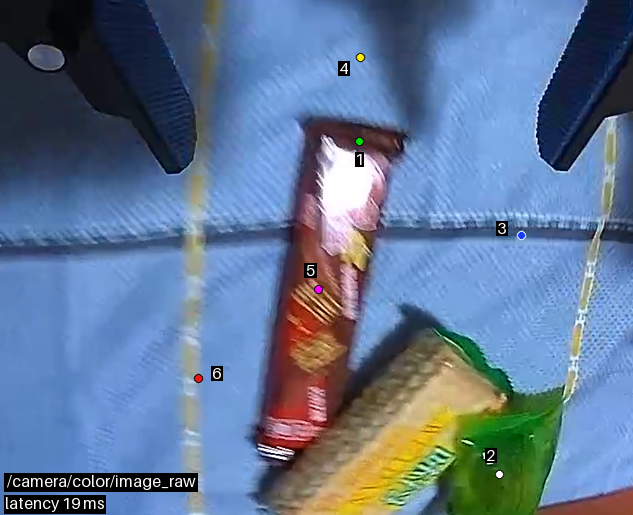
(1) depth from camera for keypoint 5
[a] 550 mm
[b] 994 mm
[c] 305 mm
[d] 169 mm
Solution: d
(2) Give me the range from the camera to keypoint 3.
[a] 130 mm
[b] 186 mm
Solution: b
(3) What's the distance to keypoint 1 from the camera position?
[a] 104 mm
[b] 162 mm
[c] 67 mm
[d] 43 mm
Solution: b
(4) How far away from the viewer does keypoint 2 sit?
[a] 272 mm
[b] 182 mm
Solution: b
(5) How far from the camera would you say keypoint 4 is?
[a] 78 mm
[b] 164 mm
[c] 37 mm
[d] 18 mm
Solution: b
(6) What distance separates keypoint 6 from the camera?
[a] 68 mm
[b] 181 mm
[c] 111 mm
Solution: b
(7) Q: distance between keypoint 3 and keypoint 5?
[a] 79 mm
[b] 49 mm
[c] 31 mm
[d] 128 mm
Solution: a
